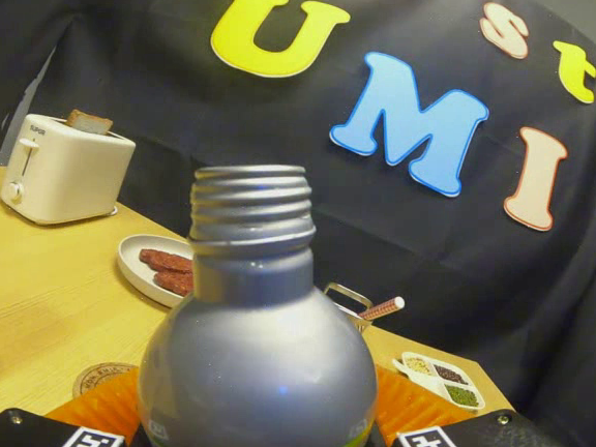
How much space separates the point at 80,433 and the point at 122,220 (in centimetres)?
60.4

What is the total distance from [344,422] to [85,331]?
0.28 meters

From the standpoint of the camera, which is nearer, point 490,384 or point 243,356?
point 243,356

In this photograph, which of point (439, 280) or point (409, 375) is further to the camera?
point (439, 280)

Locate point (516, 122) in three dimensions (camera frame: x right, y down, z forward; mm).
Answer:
(592, -301, 728)

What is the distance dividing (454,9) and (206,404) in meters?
1.12

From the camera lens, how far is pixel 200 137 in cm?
75.9

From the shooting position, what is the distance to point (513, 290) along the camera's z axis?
0.75m

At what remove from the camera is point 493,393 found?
473 mm

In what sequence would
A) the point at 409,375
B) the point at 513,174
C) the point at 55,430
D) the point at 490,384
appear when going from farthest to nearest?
the point at 513,174
the point at 490,384
the point at 409,375
the point at 55,430

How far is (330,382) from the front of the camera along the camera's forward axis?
7.2 centimetres

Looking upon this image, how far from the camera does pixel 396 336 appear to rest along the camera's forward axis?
23.73 inches

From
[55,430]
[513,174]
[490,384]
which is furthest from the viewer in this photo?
[513,174]

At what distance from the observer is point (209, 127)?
75.7 cm

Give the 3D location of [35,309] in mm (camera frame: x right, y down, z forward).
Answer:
(-246, 96, 242)

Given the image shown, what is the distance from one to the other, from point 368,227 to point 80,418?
0.73m

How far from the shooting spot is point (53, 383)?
174 mm

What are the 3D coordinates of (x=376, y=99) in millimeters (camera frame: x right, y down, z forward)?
(191, -331, 739)

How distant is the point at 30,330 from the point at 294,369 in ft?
0.91

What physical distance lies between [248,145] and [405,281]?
515 mm

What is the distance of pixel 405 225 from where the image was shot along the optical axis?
0.76m

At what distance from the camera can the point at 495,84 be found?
72.5 centimetres

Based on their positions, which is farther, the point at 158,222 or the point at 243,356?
the point at 158,222
